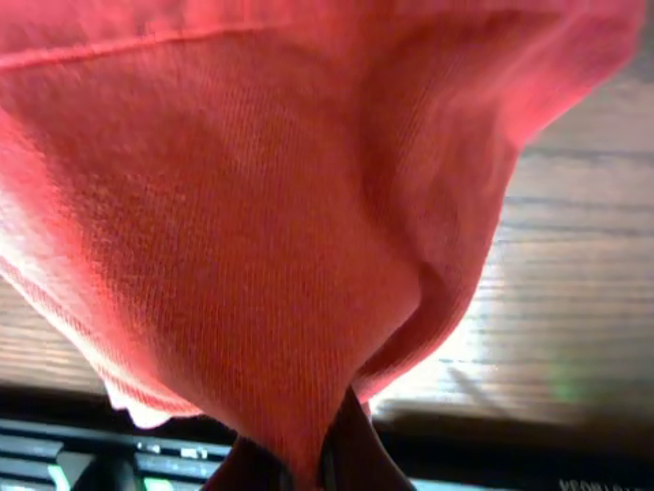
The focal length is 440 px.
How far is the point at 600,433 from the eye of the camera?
204mm

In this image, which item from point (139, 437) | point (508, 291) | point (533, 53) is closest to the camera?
point (533, 53)

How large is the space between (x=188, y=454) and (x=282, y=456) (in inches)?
7.47

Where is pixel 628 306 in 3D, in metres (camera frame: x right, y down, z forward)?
(0.117, 0.023, 0.176)

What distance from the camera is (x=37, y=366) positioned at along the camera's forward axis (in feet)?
0.785

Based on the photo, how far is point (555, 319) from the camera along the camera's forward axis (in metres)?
0.183

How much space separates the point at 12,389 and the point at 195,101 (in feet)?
0.728

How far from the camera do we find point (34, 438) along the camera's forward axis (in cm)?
23.5

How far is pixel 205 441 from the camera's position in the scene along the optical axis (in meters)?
0.218

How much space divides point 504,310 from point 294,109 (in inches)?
4.56

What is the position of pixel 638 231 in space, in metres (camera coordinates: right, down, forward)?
(0.111, -0.005, 0.163)

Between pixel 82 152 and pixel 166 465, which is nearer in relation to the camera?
pixel 82 152

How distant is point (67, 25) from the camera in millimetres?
144

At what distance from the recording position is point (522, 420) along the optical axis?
0.207 meters

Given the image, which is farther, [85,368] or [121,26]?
[85,368]

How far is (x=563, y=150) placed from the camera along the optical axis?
0.508 feet

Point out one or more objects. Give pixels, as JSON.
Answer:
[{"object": "cloth", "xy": [240, 233]}]

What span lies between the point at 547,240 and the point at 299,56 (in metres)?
0.112
